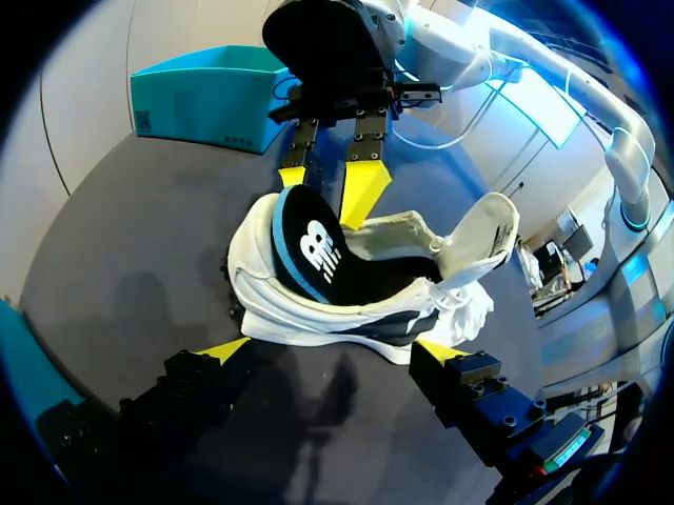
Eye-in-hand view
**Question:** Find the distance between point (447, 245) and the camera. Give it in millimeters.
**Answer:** 157

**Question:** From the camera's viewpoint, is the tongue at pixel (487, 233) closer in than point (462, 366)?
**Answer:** No.

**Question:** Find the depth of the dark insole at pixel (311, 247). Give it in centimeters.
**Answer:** 12.4

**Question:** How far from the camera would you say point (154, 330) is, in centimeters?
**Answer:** 15.0

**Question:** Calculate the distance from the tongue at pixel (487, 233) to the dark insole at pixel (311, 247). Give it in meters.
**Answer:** 0.114

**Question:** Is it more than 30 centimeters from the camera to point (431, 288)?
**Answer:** No.

